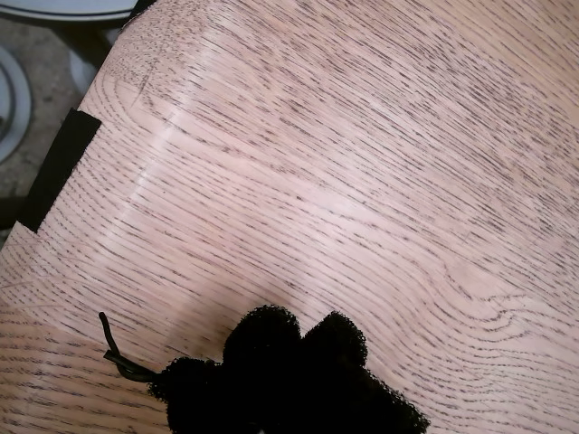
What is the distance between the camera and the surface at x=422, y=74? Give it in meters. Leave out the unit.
0.123
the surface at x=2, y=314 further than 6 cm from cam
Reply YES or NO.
YES
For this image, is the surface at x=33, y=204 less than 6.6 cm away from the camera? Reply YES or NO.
NO
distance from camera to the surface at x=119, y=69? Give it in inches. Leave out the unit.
4.7
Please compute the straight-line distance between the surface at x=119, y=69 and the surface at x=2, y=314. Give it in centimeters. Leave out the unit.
9.2
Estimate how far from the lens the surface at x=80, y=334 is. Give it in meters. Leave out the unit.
0.105
